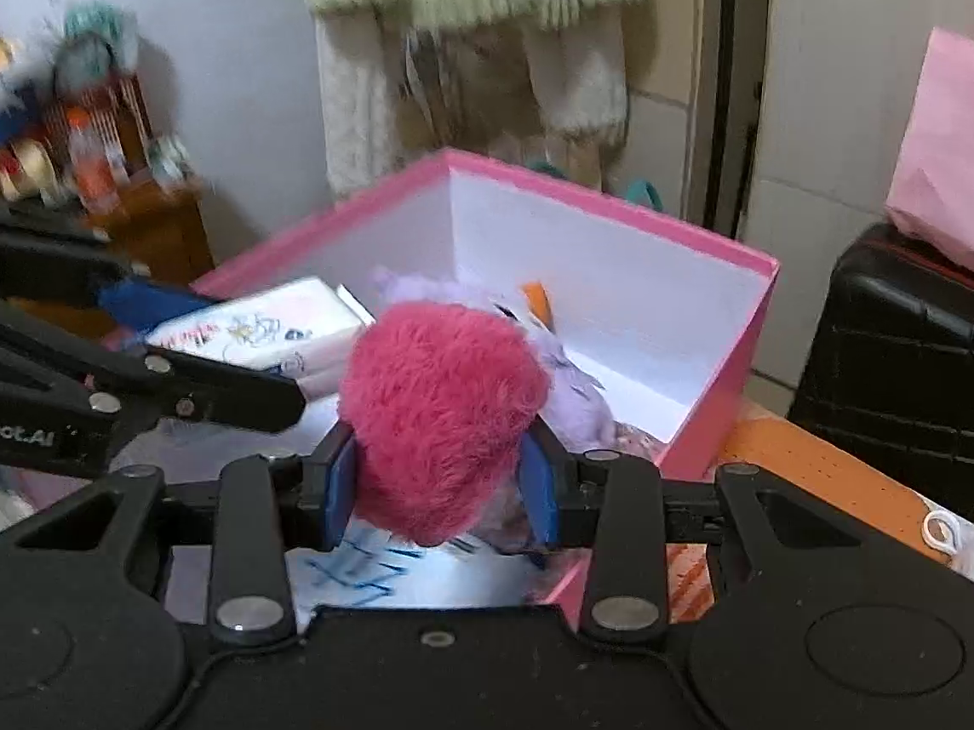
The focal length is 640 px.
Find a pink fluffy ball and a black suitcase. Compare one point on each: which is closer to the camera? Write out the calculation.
Pink fluffy ball: pixel (444, 387), depth ≈ 13.3 cm
Black suitcase: pixel (931, 372), depth ≈ 59.5 cm
Depths: 13.3 < 59.5
Closer: pink fluffy ball
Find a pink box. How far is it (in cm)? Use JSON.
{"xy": [657, 302], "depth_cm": 32.0}
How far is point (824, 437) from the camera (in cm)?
74.7
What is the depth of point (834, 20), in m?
0.699
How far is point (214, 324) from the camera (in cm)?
20.0
